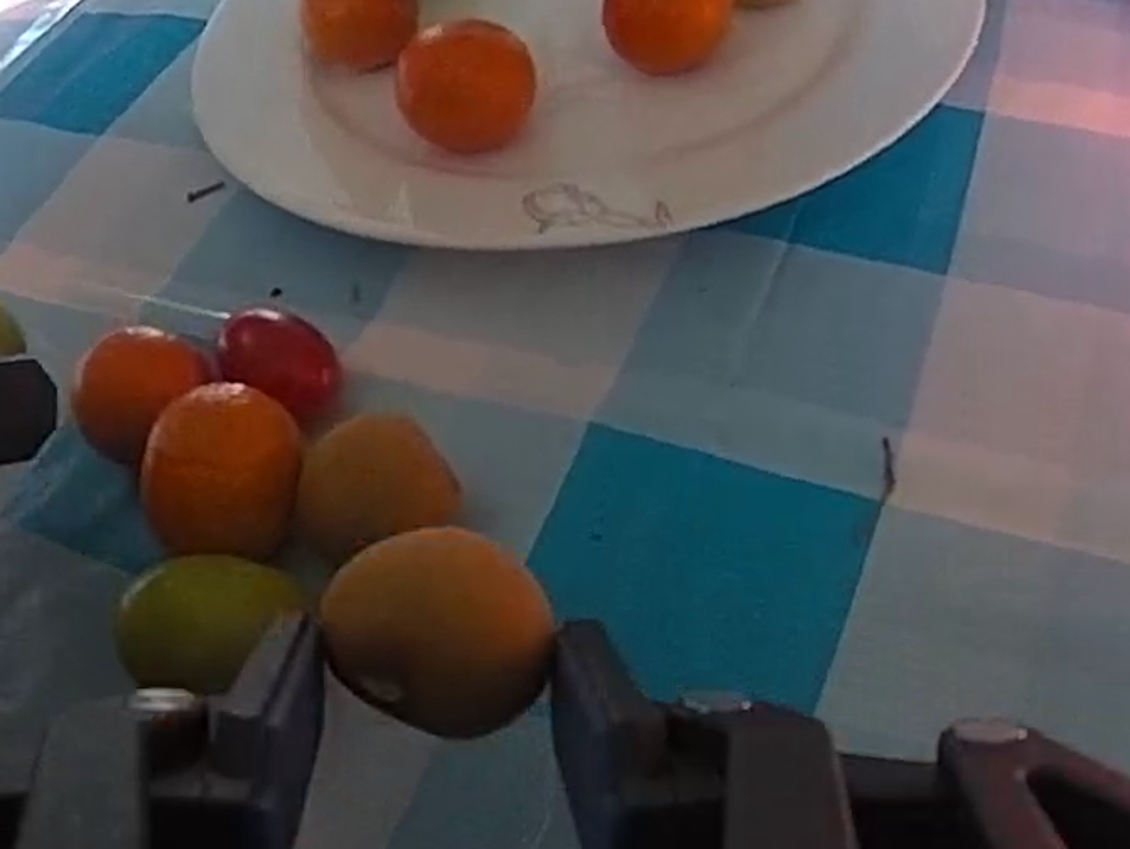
Suppose a coordinate system puts the green fruit at (204, 620) at a lower x than the yellow-orange fruit at (437, 630). Toward which image side, right or left, does x increase?
a: left
b: right
Answer:
b: right
Ignoring the half of the frame that the brownish fruit at (373, 483) is in, which half remains to look at, left or right?
a: right
b: left
Answer:
a: right
To tow the green fruit at (204, 620) farther from the yellow-orange fruit at (437, 630), which way should the robot drag it, left or right?
a: right
b: left
Answer:
b: left
Suppose the photo fades out column by column, beginning on the left. Is the red tomato at (282, 355) gone before the middle of the picture?
a: yes
b: no
Answer:
a: yes
If a flash went off at the camera, which object would its light reach first, the yellow-orange fruit at (437, 630) or the red tomato at (282, 355)?
a: the red tomato
b: the yellow-orange fruit
Answer:
b: the yellow-orange fruit
